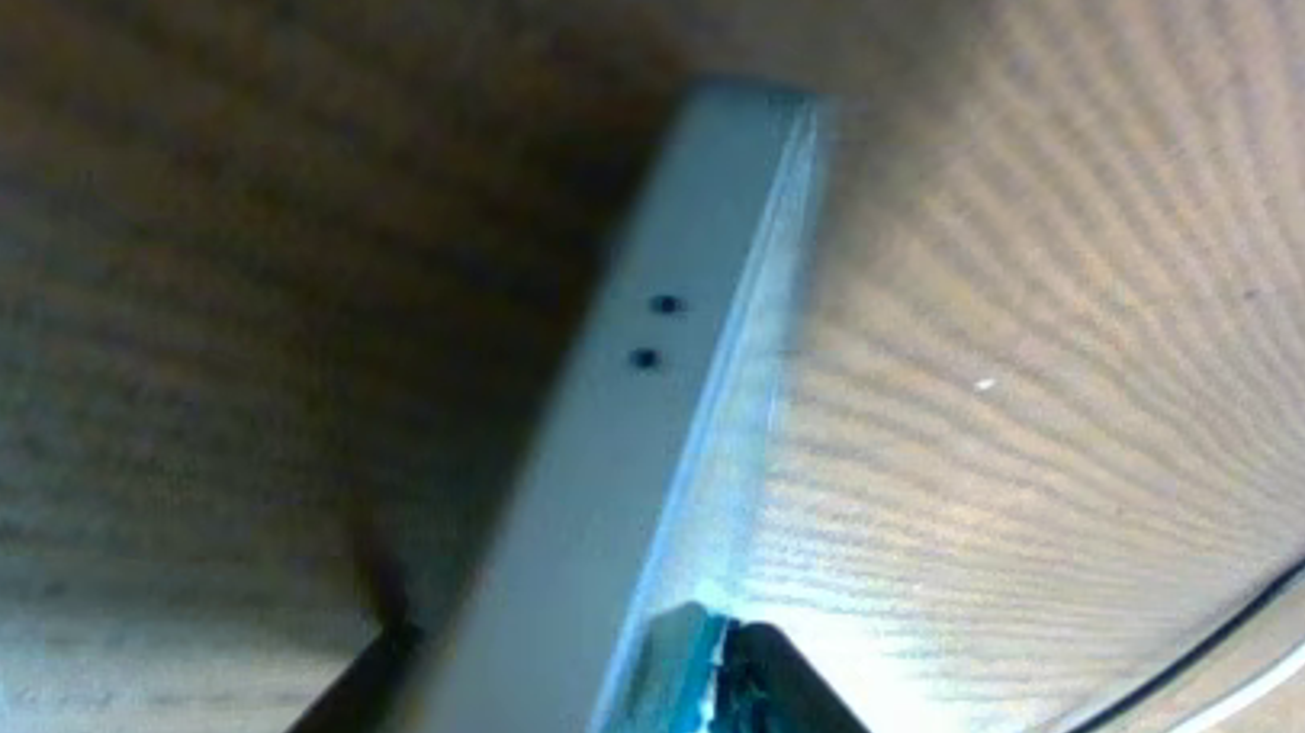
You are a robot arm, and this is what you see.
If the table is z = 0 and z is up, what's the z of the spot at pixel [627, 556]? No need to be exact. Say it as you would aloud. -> Two centimetres
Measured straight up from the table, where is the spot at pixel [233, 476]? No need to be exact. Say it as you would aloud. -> Zero centimetres
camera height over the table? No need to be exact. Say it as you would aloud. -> Four centimetres
